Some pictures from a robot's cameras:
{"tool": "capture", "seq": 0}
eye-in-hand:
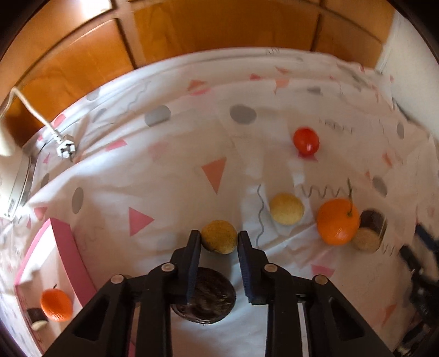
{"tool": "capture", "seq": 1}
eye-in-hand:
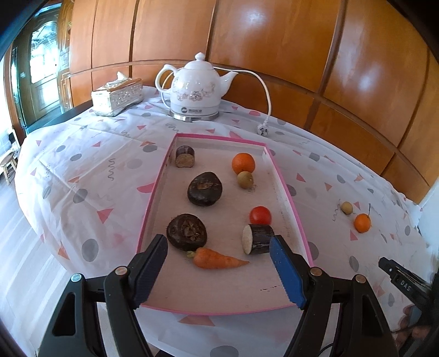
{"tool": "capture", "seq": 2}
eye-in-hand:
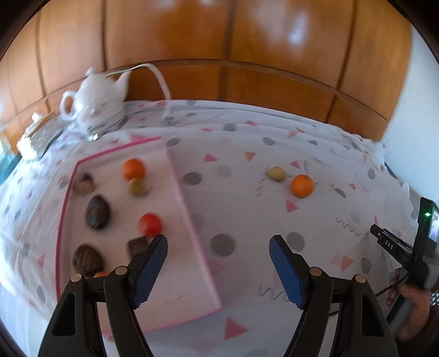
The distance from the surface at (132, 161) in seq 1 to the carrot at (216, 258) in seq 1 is 23.6cm.
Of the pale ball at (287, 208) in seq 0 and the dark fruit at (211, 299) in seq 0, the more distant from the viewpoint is the pale ball.
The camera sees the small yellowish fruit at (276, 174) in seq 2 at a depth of 28.6cm.
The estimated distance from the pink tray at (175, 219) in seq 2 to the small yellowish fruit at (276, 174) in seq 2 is 18.8cm.
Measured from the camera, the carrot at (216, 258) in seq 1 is 16.3cm away.
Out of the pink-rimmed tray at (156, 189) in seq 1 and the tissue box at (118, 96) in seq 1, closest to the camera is the pink-rimmed tray.
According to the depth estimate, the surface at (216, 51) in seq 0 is 21.9cm from the camera.
